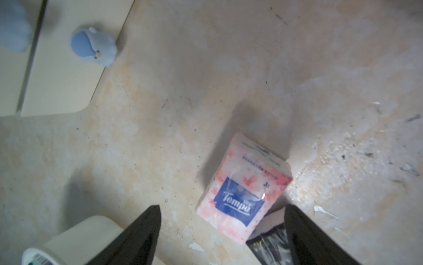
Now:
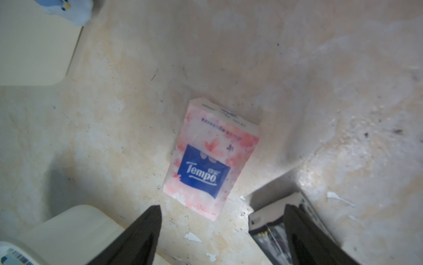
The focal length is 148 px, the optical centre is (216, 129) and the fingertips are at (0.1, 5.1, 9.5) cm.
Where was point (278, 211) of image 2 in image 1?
[271, 223]
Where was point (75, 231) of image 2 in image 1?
[92, 240]
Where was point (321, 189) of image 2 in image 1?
[309, 203]
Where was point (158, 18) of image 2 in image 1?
[169, 59]
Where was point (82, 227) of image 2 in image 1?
[98, 236]
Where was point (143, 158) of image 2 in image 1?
[153, 173]
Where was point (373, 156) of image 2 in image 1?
[350, 175]
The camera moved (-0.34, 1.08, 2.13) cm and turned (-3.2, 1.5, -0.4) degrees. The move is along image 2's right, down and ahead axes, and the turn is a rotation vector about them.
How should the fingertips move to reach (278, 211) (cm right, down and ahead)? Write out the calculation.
Same point in image 1: (271, 223)
Lens distortion: small
Without the rotation = (271, 223) rotated by (3.2, -1.5, 0.4) degrees = (264, 211)
Parallax in x = 264 − 278 = -14 px
Pixels from centre = 264 − 216 = 48 px
Depth = (focal length × move right − pixels from centre × move ahead) / parallax = (148 × (-0.34) − 48 × 2.13) / (-14) = (-50.32 − 102.24) / (-14) = -152.56 / (-14) = 10.9 cm
Right of the camera ≈ 4.6 cm
Down from the camera ≈ 5.6 cm
Offset = (right, down, depth) − fingertips = (4.6, 5.6, 10.9) − (0.1, 5.1, 9.5) = (4.5, 0.5, 1.4) cm
Between the fingers? maybe
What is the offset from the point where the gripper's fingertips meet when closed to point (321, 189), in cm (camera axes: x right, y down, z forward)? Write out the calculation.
Same point in image 1: (309, 203)
Lens distortion: small
Without the rotation = (309, 203) rotated by (3.2, -1.5, 0.4) degrees = (301, 192)
Parallax in x = 301 − 321 = -20 px
Pixels from centre = 301 − 216 = 85 px
Depth = (focal length × move right − pixels from centre × move ahead) / parallax = (148 × (-0.34) − 85 × 2.13) / (-20) = (-50.32 − 181.05) / (-20) = -231.37 / (-20) = 11.6 cm
Right of the camera ≈ 8.2 cm
Down from the camera ≈ 4.4 cm
Offset = (right, down, depth) − fingertips = (8.2, 4.4, 11.6) − (0.1, 5.1, 9.5) = (8.1, -0.7, 2.1) cm
Between the fingers? no
